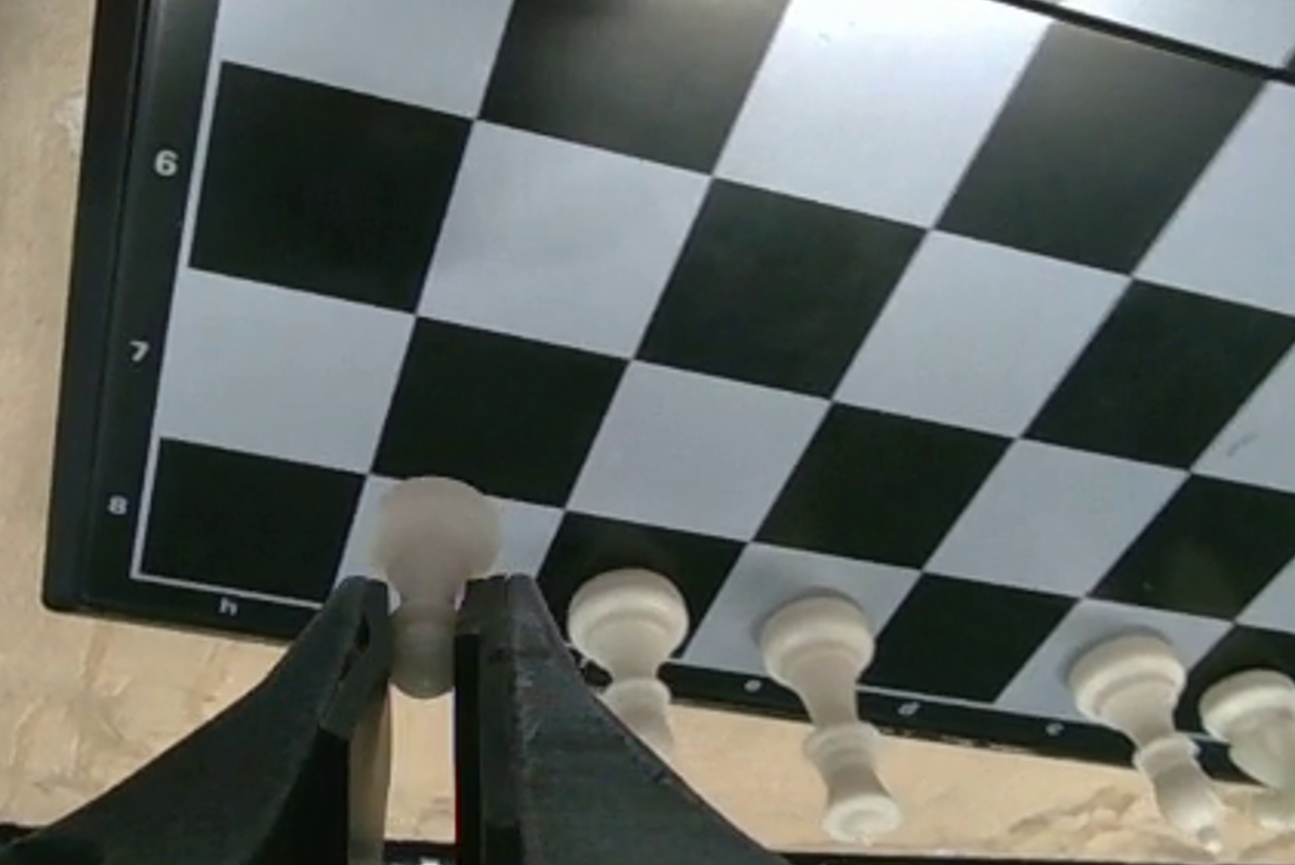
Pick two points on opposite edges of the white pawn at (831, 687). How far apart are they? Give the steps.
Real size ~ 3.9 cm
Edges: (800, 602), (886, 833)
Apparent size = sqrt((886 - 800)**2 + (833 - 602)**2) = 246 px
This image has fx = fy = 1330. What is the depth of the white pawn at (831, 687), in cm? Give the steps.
Depth = focal length * real size / apparent size = 1330 * 3.9 / 246 = 21.1 cm
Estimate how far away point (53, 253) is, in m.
0.193
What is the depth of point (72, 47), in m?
0.173
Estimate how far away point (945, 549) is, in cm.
21.9
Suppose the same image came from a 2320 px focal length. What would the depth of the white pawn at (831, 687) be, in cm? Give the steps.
Depth = focal length * real size / apparent size = 2320 * 3.9 / 246 = 36.8 cm
